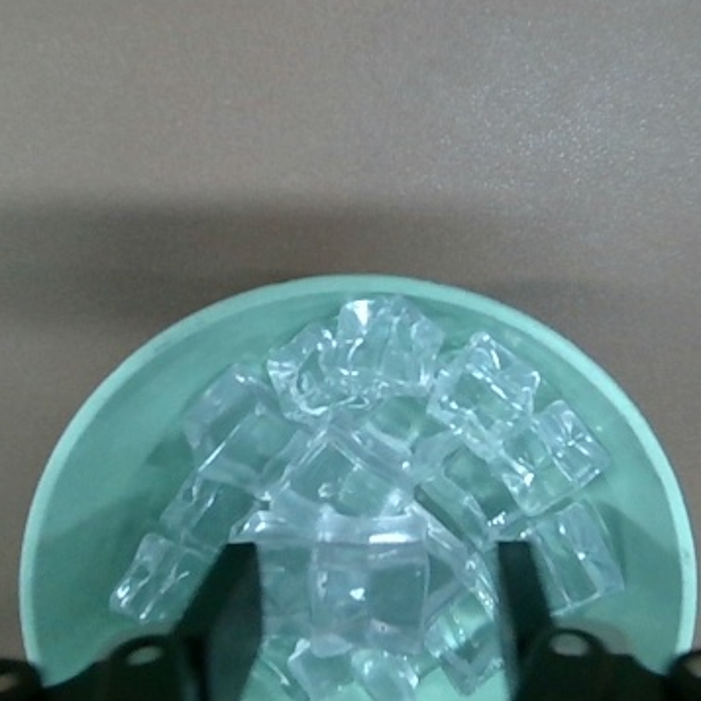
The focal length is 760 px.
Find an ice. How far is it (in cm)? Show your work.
Position in the image: (582, 574)
Opposite edges: (556, 511), (590, 601)
Span in the image = √((590 − 556)² + (601 − 511)²) = 96 px
True span ≈ 2.1 cm
Distance = focal length × true span / span in the image = 760 × 2.1 / 96 = 16.6 cm
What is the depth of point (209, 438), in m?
0.172
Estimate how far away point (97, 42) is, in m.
0.184
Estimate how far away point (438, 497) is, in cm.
17.2
